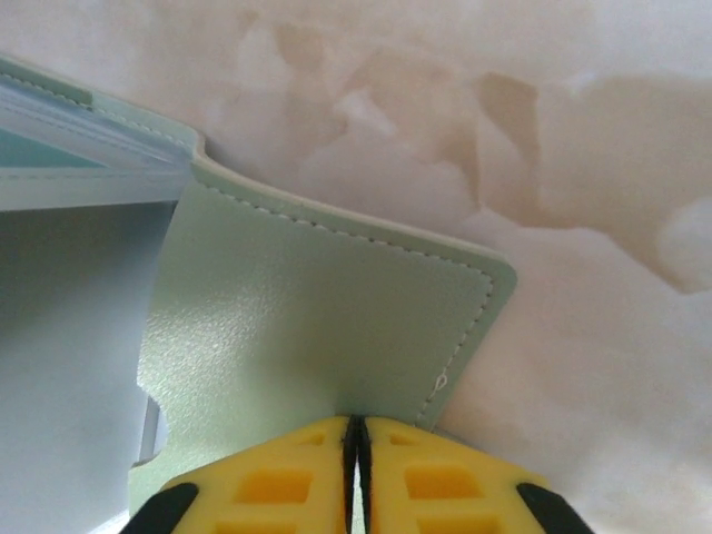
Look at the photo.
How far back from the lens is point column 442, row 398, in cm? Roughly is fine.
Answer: 9 centimetres
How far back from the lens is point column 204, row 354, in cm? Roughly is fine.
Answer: 9 centimetres
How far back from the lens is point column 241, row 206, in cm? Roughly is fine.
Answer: 8 centimetres
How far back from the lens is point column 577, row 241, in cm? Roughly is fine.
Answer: 7 centimetres
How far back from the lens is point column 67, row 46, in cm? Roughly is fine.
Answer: 9 centimetres
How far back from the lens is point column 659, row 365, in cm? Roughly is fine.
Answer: 7 centimetres
